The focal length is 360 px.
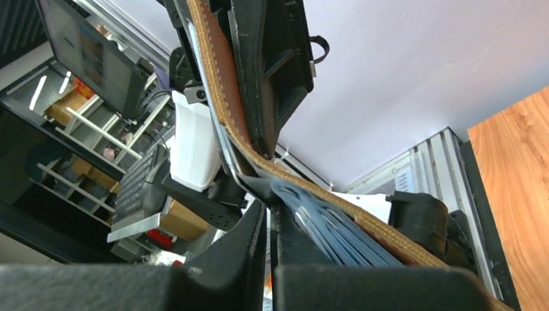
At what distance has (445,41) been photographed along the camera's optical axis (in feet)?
1.906

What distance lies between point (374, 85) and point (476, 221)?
0.293m

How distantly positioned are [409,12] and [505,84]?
21.6 centimetres

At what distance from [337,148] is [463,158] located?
25.0 centimetres

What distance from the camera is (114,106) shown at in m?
0.802

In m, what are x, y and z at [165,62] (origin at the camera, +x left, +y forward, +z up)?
(0.207, 0.688, 0.178)

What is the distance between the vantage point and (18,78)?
4081 millimetres

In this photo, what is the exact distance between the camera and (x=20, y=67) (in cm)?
416.0

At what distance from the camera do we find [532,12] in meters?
0.526

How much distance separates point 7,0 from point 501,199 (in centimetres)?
438.8

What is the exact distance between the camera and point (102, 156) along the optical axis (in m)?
4.281

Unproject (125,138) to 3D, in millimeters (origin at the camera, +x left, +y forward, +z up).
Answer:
(1809, 4374, 205)

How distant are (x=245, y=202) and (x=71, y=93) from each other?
448.9 cm

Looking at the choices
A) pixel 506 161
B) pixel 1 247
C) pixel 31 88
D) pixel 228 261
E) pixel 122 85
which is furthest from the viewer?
pixel 31 88

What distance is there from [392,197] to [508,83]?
1.163 feet

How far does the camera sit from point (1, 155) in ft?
13.745

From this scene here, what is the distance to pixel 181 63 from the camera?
308 mm

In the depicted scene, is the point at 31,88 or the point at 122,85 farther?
the point at 31,88

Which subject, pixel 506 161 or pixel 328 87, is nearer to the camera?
pixel 506 161

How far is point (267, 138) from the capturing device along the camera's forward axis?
140mm

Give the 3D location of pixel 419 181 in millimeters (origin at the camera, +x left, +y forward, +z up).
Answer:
(-272, 655, -49)

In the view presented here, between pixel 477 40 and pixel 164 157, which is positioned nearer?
pixel 477 40

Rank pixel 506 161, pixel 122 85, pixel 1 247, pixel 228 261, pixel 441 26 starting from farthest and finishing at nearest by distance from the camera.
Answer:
pixel 1 247
pixel 122 85
pixel 441 26
pixel 506 161
pixel 228 261
